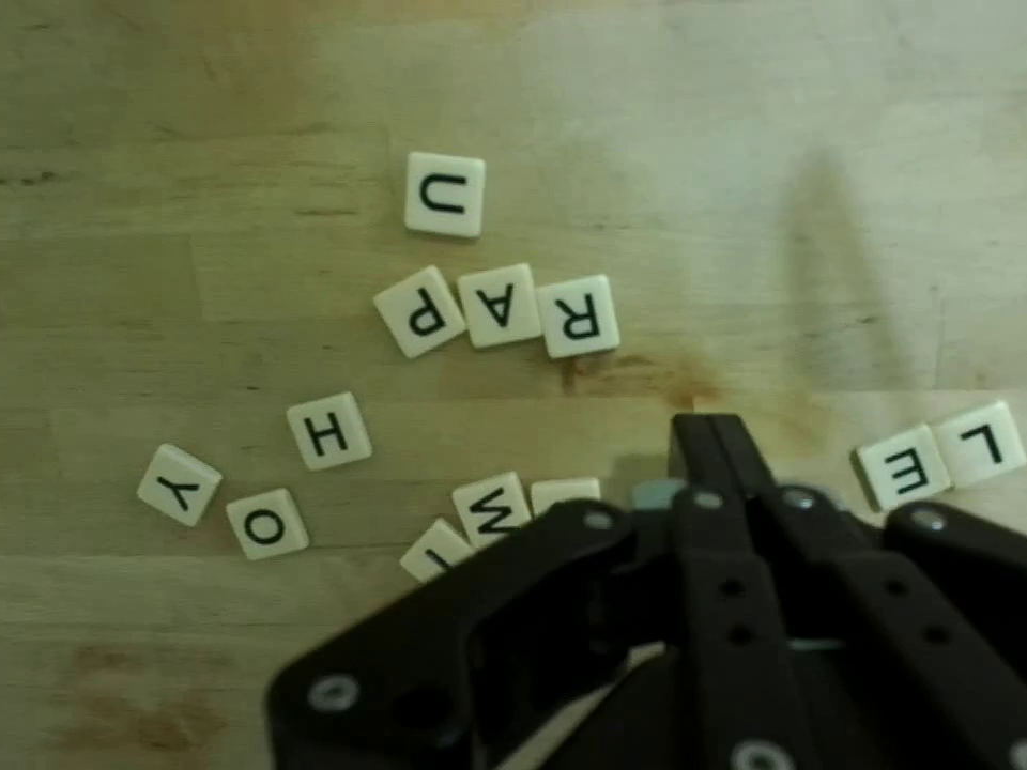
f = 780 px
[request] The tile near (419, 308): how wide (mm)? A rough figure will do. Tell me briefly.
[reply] roughly 19 mm
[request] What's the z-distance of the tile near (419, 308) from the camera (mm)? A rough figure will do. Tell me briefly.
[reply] Looks like 201 mm.
